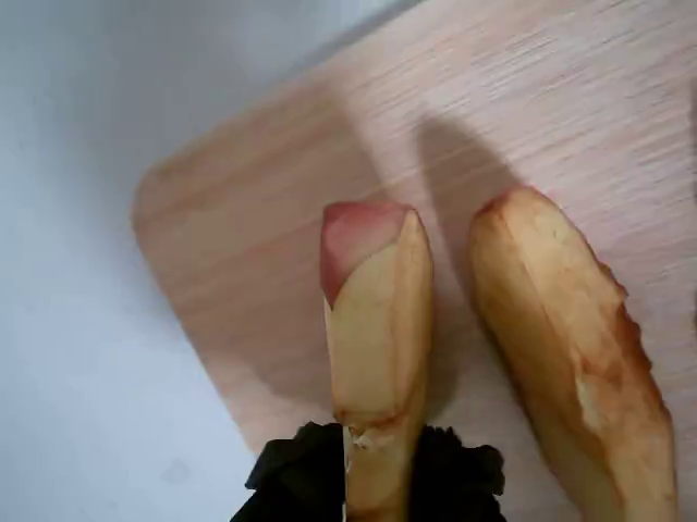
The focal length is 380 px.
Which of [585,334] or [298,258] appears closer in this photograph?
[585,334]

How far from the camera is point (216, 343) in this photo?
127 millimetres

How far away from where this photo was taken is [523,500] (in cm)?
10.7

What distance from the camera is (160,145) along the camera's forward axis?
0.120m

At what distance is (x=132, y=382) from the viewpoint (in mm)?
139

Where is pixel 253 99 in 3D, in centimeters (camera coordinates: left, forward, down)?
(1.9, 11.0, -5.4)

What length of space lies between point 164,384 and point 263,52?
0.112 meters

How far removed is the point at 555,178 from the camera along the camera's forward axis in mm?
92

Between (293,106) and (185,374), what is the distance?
0.094 meters

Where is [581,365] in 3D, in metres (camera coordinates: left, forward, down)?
(-0.052, 0.075, 0.016)

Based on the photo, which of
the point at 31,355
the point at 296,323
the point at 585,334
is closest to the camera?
the point at 585,334

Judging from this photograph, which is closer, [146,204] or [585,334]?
[585,334]

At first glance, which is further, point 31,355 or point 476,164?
point 31,355

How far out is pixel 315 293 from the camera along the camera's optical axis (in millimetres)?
114

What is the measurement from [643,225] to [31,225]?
189 mm

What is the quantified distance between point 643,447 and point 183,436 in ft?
0.433

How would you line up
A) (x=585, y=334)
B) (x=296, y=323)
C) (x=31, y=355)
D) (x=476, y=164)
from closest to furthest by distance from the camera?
1. (x=585, y=334)
2. (x=476, y=164)
3. (x=296, y=323)
4. (x=31, y=355)

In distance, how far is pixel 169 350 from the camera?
0.435 feet

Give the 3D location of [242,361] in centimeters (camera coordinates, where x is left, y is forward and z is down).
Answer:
(2.5, 12.6, 2.5)

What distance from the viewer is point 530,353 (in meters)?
0.083

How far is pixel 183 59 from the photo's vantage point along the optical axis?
0.374ft

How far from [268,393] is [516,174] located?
3.80 inches

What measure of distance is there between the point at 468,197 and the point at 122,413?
0.463 feet
